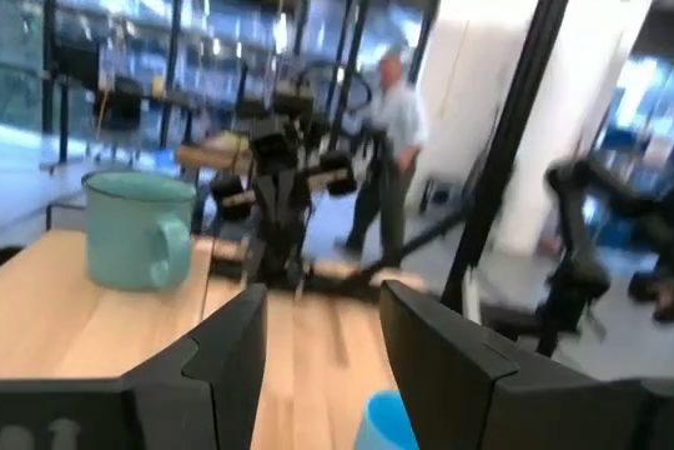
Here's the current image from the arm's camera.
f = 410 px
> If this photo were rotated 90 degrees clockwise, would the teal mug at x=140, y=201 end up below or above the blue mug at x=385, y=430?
above
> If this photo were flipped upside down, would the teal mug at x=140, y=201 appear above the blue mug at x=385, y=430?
no
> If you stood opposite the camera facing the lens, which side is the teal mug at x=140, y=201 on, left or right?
right
